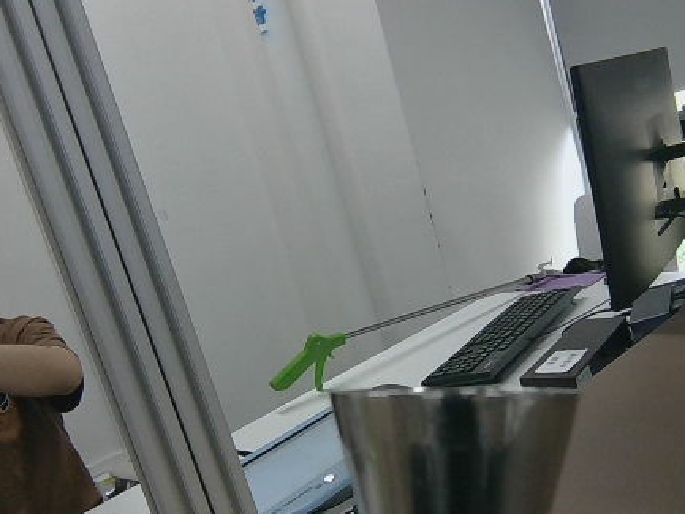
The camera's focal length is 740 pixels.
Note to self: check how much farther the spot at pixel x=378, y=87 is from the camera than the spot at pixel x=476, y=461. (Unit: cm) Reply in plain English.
About 236cm further away.
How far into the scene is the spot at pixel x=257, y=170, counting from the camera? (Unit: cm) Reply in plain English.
It's 289cm away.
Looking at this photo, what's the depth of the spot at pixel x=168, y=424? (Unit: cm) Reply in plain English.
Close to 49cm.
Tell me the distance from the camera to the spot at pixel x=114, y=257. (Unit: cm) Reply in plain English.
The depth is 48cm.
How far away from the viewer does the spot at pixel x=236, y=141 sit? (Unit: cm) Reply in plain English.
That's 283cm.
